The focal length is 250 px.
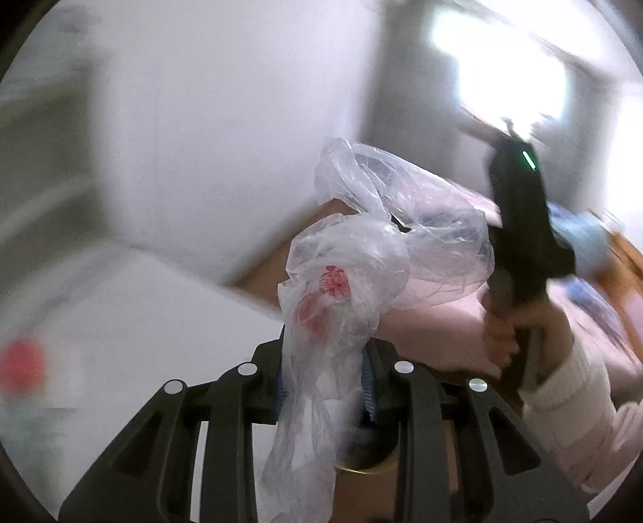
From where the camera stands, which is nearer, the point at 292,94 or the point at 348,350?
the point at 348,350

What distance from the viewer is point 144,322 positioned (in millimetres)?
213

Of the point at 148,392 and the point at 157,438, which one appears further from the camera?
the point at 148,392

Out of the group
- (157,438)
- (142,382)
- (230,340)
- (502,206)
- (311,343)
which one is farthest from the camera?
(230,340)

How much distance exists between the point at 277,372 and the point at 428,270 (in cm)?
8.2

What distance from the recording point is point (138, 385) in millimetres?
158

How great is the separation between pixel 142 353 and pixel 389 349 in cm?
23.1

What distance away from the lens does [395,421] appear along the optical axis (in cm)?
6.4

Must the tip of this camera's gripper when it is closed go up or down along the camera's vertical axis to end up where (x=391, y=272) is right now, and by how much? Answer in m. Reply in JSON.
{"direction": "up", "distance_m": 0.030}

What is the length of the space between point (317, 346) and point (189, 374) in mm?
166

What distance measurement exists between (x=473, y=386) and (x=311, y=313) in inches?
2.49

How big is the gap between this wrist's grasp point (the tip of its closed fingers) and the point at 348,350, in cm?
4.2

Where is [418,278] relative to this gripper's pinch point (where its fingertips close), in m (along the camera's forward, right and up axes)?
(-0.019, 0.048, 0.027)

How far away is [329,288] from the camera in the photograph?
0.297ft

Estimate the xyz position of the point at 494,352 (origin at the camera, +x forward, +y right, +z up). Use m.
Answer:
(0.157, 0.144, -0.075)

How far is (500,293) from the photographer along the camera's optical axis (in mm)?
150

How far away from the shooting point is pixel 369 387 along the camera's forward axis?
77mm

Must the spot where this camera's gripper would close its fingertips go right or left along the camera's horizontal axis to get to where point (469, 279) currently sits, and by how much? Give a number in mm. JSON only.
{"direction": "right", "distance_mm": 80}

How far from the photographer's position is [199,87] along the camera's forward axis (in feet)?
1.75

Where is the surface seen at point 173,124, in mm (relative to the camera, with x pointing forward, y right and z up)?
(527, -410, 387)

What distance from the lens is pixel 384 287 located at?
97mm

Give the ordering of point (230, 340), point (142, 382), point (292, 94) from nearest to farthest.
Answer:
point (142, 382), point (230, 340), point (292, 94)

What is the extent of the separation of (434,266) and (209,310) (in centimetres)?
23.0

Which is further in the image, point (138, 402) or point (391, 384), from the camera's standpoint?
point (138, 402)

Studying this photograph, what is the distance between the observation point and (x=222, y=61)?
21.33 inches

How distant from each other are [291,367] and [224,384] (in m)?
0.03

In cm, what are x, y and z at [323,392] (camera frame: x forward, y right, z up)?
(9.1, 0.2, -5.3)
